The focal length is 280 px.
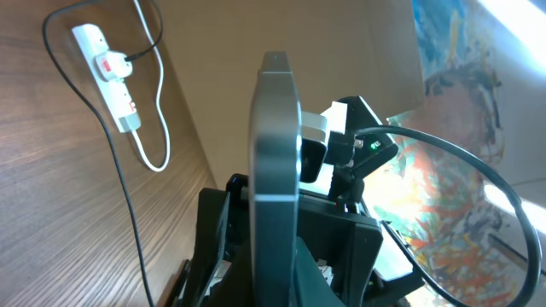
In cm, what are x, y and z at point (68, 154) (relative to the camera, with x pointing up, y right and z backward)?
(-0.1, -30.6, -41.0)

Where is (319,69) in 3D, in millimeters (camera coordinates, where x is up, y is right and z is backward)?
(271, 147, -885)

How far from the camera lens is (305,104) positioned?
913 mm

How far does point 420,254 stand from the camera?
2.634m

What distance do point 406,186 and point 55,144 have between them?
2.567m

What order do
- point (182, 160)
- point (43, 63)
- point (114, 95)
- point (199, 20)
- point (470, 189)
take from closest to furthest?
point (43, 63) < point (114, 95) < point (182, 160) < point (199, 20) < point (470, 189)

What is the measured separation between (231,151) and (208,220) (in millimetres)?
828

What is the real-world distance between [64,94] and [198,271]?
434mm

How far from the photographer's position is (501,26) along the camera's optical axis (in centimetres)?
208.9

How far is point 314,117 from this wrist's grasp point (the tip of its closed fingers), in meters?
0.090

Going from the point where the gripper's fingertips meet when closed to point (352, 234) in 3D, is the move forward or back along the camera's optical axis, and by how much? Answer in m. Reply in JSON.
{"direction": "forward", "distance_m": 0.080}

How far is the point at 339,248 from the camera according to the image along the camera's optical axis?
0.192m

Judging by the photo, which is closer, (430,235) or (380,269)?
(380,269)

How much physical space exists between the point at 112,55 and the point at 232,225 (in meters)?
0.449

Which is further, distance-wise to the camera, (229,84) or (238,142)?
(238,142)

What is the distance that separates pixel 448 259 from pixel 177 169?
2.852 metres

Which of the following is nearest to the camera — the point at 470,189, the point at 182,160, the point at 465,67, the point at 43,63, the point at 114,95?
the point at 43,63

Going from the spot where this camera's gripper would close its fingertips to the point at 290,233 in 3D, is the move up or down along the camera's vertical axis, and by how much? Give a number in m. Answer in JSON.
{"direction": "up", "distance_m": 0.018}

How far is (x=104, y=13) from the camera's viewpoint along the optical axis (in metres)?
0.597

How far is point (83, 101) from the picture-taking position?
1.535ft

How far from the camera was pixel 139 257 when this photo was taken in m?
0.501

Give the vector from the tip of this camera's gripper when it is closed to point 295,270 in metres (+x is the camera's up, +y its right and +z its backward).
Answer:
(0.005, 0.006, 0.027)

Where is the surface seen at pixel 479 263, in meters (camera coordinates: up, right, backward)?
(-1.034, 1.947, -2.593)

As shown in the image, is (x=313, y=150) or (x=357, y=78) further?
(x=357, y=78)

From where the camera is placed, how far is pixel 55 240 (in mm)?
354

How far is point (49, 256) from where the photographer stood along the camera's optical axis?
1.120ft

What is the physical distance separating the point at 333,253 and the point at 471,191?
9.281ft
